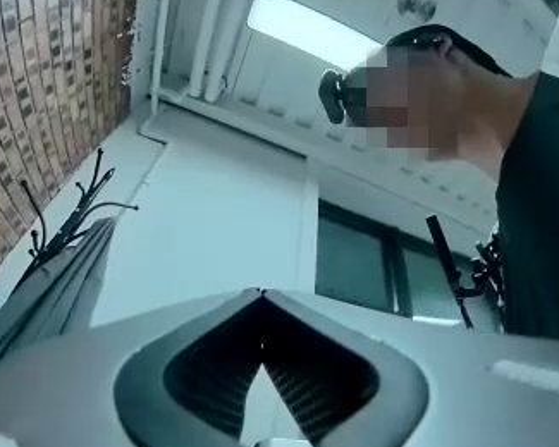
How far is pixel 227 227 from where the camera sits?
1381 millimetres

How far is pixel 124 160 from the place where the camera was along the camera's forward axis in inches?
51.21

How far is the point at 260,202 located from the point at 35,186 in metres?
1.181

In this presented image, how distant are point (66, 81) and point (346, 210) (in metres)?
2.209

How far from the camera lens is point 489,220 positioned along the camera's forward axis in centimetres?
251.3

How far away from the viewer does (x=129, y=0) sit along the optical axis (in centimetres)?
81.6

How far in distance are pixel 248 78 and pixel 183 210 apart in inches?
41.55

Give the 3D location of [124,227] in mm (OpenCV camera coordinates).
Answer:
(-736, 44, 1132)

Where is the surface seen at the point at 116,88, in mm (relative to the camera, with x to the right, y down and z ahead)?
(-907, -716, 1134)

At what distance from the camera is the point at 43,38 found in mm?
515

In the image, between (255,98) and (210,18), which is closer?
(210,18)

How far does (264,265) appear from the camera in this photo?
1.356m

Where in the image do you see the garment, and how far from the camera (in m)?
(36, 305), 0.411 m

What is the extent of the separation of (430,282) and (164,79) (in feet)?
9.590

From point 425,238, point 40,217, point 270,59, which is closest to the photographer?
point 40,217

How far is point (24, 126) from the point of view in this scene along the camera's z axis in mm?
642

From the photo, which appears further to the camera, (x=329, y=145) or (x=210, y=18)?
(x=329, y=145)

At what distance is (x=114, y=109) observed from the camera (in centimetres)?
123.0
